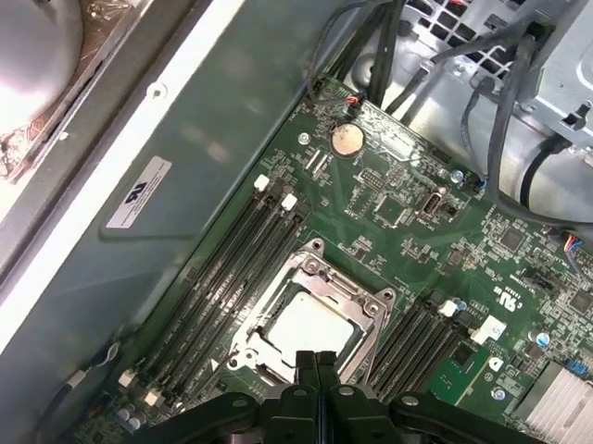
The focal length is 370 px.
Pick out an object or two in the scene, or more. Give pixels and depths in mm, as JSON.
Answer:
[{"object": "white sticker", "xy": [139, 192], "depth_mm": 129}]

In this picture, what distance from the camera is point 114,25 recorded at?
0.260 meters

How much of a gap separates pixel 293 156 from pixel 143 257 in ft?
0.372

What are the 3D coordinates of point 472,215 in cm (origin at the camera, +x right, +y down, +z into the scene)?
(11.4, -0.7, 23.4)

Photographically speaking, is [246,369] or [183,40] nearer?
[183,40]

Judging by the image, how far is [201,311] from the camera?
0.782 feet

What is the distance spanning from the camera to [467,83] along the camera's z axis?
0.248 m

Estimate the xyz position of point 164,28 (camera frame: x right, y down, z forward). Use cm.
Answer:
(-3.2, -4.9, 9.0)

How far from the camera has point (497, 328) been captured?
0.232 meters

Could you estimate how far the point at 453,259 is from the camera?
0.760ft

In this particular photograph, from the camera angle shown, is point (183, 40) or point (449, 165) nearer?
point (183, 40)

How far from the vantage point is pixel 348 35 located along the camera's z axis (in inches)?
9.58

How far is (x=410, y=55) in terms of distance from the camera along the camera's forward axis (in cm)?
25.4

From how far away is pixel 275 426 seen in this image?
0.092 metres

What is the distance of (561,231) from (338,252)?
139mm

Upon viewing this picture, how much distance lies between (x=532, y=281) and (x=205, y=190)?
0.206 m

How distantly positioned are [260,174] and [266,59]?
0.303ft

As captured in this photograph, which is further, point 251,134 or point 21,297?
point 251,134
